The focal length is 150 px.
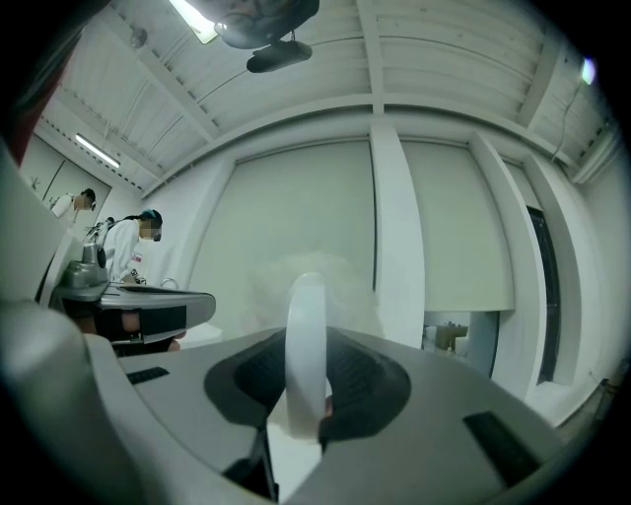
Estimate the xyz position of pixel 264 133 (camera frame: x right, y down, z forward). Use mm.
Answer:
(-560, -1379, 1378)

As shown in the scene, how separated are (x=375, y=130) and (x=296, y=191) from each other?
0.861m

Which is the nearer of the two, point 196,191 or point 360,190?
point 360,190

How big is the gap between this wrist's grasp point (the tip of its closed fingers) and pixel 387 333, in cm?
60.7

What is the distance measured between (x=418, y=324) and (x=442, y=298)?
0.279 metres

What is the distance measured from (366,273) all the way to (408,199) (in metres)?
0.481

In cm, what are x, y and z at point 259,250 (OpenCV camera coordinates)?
(-39.5, -3.1, 105.0)

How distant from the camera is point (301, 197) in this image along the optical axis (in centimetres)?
112.2

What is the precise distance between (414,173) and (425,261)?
0.712m

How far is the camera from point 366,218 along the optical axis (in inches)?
36.32

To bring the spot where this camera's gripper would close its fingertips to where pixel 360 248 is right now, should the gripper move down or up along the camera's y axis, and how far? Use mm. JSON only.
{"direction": "up", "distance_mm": 90}

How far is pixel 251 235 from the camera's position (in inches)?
44.11

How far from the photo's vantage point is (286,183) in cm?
122.3

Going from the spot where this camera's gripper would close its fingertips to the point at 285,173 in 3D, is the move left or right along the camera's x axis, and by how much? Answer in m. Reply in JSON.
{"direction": "left", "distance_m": 0.259}

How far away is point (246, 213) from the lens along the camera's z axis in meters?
1.227

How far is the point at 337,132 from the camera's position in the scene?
47.19 inches

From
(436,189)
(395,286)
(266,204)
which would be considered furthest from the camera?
(266,204)

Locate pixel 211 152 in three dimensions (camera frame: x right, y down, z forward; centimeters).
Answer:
(-145.5, -145.2, 162.0)

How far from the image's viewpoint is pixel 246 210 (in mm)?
1240

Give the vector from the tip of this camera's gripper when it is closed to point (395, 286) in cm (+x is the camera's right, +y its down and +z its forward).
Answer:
(36.9, 8.9, 49.3)

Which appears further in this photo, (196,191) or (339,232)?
(196,191)

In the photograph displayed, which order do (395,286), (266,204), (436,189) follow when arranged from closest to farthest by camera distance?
(395,286) < (436,189) < (266,204)

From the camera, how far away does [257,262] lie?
3.332ft

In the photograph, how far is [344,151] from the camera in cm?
119.9

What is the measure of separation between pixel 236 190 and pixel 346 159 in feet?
3.767

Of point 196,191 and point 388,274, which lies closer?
point 388,274

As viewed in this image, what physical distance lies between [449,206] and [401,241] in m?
0.569
